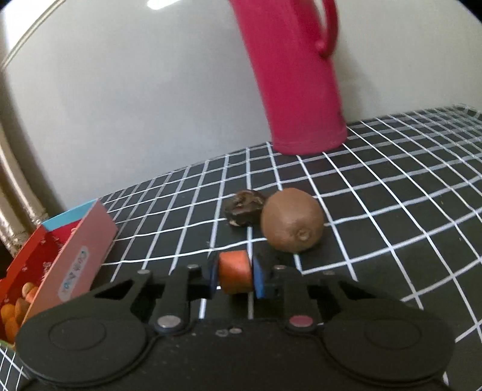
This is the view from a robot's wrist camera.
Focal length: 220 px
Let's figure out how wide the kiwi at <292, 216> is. Approximately 4.9 cm.
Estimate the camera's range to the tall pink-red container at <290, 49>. Approximately 24.0 cm.
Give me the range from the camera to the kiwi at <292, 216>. Approximately 15.9 cm.
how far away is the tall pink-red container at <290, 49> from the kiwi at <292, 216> Approximately 23.2 cm.
